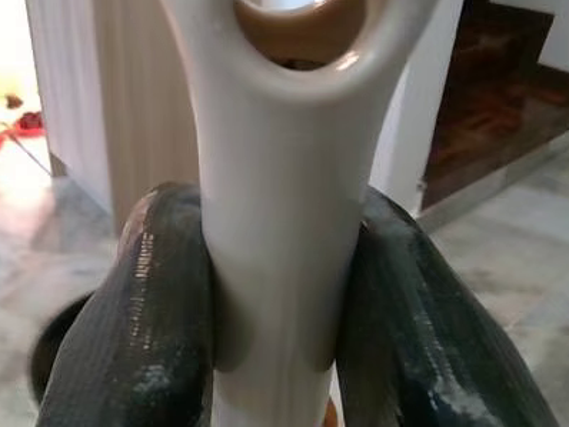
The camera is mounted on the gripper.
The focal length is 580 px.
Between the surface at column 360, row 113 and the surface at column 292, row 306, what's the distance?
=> 28 millimetres
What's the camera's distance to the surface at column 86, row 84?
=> 1164 millimetres
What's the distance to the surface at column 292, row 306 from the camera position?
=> 77 millimetres
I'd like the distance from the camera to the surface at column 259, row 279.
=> 75 millimetres
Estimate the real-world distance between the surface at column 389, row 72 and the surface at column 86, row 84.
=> 1206 millimetres
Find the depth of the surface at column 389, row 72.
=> 61 millimetres
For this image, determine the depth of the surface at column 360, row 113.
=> 61 millimetres
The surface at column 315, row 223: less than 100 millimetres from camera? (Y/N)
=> Y
